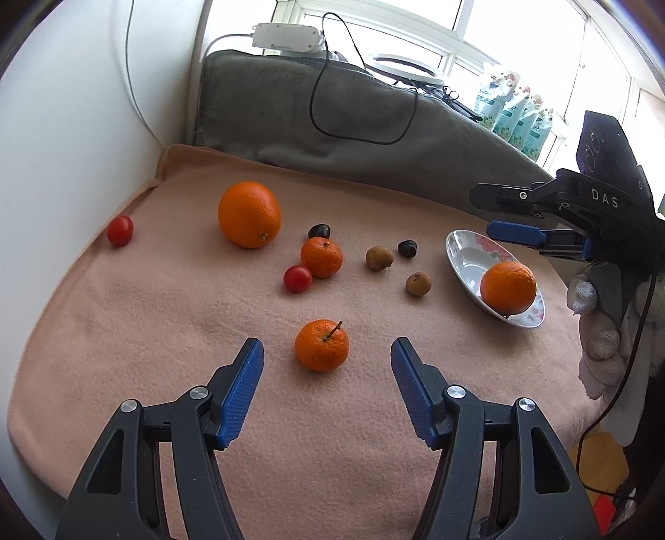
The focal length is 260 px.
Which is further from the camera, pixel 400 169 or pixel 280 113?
pixel 400 169

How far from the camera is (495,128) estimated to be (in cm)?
48.5

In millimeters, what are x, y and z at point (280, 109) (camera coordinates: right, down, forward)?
(-72, -252, 324)

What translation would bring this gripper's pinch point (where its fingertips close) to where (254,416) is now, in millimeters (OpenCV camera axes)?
(-46, 52, 7)

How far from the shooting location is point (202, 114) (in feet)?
1.032

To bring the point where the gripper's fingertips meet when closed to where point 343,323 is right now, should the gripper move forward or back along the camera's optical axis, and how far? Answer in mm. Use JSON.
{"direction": "forward", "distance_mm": 80}

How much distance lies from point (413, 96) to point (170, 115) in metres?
0.374

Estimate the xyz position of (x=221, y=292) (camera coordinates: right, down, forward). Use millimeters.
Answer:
(-89, 13, 200)

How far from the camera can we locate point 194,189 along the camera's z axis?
0.305 m

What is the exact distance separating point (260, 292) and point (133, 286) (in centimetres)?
11.8

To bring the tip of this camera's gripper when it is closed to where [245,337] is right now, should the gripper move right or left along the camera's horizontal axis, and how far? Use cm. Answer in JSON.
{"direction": "left", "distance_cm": 6.0}

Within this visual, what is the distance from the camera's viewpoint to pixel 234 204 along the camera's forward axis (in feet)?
0.729

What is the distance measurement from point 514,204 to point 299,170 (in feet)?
1.070

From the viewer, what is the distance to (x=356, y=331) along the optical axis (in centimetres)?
20.7

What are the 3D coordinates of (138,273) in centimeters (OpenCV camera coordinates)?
(-17.3, -0.2, 18.7)

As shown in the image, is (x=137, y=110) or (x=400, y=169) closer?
(x=137, y=110)

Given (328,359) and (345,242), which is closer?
(328,359)

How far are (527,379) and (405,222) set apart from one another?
27.8 cm

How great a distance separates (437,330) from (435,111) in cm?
33.7

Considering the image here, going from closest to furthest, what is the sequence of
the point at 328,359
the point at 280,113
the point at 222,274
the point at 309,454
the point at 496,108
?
the point at 309,454
the point at 328,359
the point at 222,274
the point at 280,113
the point at 496,108

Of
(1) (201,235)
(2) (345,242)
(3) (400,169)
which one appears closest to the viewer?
(1) (201,235)

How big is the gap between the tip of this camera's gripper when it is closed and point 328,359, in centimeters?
3.5

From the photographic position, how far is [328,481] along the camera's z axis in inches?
4.54

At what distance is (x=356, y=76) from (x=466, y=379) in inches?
15.35

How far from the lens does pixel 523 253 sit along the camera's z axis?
1.423 feet

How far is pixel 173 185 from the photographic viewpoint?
0.988 feet

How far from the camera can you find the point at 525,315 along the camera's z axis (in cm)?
25.7
